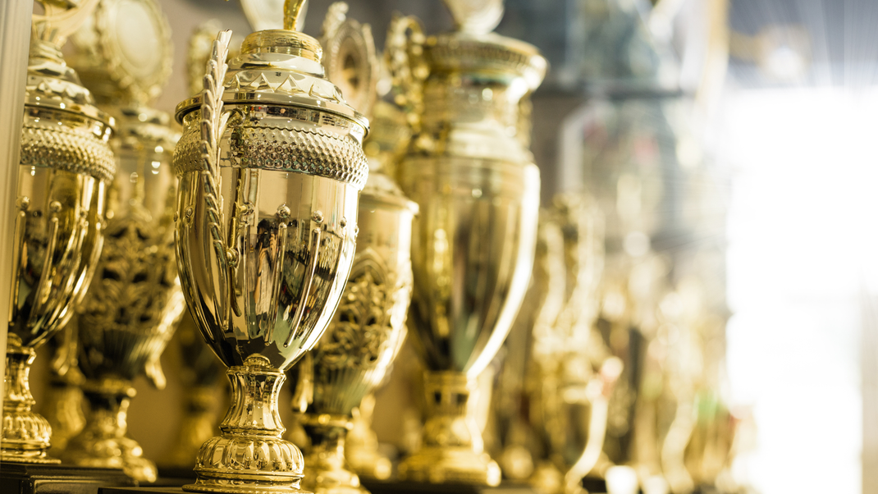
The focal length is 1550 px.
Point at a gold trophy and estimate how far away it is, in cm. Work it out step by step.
Position in the image: (128, 296)
Edges: (107, 465), (152, 110)
Apparent span = sqrt((152 - 107)^2 + (465 - 110)^2) = 358 px
True span ≈ 27.3 cm
Distance from the camera = focal length * true span / apparent span = 1550 * 27.3 / 358 = 118.2 cm
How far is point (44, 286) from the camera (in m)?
1.041
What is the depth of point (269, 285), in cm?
96.4
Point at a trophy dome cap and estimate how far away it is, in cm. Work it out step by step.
Position in the image: (280, 76)
Edges: (178, 104), (368, 121)
Apparent span = sqrt((368 - 178)^2 + (121 - 104)^2) = 191 px
True span ≈ 12.3 cm
Distance from the camera = focal length * true span / apparent span = 1550 * 12.3 / 191 = 99.8 cm
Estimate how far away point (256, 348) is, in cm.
97.6
